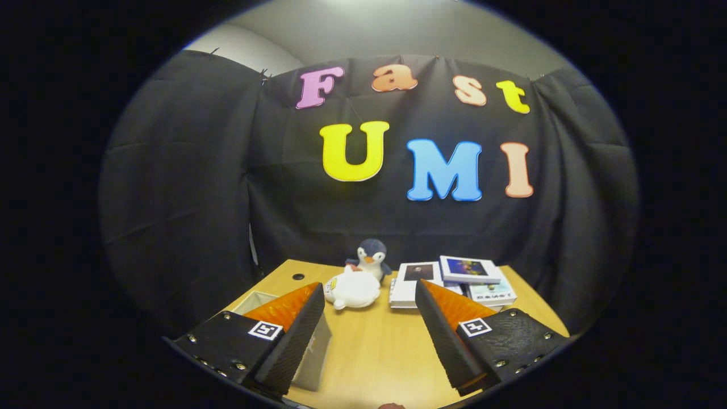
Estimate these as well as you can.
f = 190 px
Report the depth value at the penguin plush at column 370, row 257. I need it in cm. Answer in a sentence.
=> Looking through the camera, the penguin plush at column 370, row 257 is about 62.4 cm away.
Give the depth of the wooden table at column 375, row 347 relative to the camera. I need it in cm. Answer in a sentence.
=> The wooden table at column 375, row 347 sits 35.9 cm from the camera.
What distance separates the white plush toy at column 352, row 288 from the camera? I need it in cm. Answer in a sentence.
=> Seen from the camera, the white plush toy at column 352, row 288 lies at a depth of 52.6 cm.
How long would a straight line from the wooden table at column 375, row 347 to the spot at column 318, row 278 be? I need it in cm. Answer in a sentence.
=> From the wooden table at column 375, row 347 to the spot at column 318, row 278 it is 41.9 cm.
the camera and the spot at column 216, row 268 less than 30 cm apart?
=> no
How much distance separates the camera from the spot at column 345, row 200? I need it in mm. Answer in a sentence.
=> Along the camera's viewing axis, the spot at column 345, row 200 is 860 mm out.
